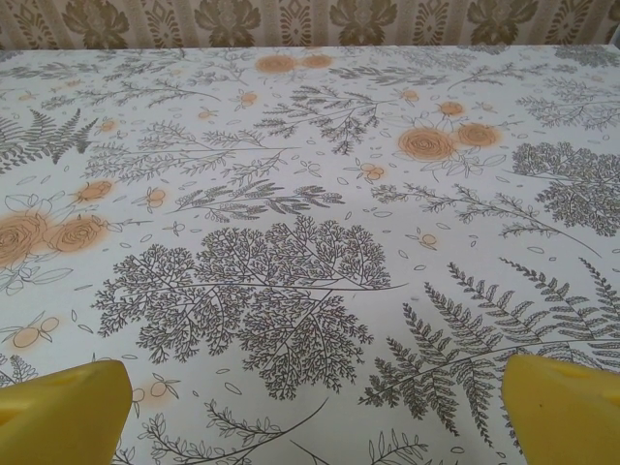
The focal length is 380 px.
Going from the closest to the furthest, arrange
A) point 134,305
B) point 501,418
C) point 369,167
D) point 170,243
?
point 501,418 → point 134,305 → point 170,243 → point 369,167

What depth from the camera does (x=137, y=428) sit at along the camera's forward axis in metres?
0.155

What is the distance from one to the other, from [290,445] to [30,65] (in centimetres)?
44.9

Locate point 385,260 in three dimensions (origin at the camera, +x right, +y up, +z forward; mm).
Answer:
(40, -15, 209)

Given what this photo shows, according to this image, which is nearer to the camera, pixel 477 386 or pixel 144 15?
pixel 477 386

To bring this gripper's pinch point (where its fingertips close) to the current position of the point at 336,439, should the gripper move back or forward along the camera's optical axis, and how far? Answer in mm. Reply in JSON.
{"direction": "forward", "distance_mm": 57}

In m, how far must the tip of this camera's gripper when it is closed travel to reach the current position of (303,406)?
0.077

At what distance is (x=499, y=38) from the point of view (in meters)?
0.402

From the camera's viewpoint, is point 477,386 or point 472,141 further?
point 472,141

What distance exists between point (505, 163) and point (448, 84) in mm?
112

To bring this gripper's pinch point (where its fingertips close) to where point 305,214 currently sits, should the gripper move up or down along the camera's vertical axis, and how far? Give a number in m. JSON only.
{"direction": "up", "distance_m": 0.046}

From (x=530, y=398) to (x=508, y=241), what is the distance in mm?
149

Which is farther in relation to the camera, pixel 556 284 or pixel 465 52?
pixel 465 52

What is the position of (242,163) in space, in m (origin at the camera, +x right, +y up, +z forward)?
(-0.050, 0.049, 0.270)

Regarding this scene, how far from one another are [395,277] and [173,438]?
12.7cm

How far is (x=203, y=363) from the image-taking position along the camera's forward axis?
17.3 cm

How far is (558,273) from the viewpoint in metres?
0.199

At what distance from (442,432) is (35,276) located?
222 millimetres

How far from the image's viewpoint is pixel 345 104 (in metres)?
0.318

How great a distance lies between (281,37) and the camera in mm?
406

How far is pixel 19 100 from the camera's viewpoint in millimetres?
340

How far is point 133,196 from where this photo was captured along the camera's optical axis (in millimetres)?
250

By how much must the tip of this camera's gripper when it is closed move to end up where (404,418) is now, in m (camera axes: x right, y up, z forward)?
(0.037, -0.041, 0.062)

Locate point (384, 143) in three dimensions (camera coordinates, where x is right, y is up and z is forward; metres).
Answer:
(0.053, 0.065, 0.280)

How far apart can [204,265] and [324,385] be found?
93 mm

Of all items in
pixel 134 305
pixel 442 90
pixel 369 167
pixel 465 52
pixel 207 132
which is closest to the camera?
pixel 134 305

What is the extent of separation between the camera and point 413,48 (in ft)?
1.266
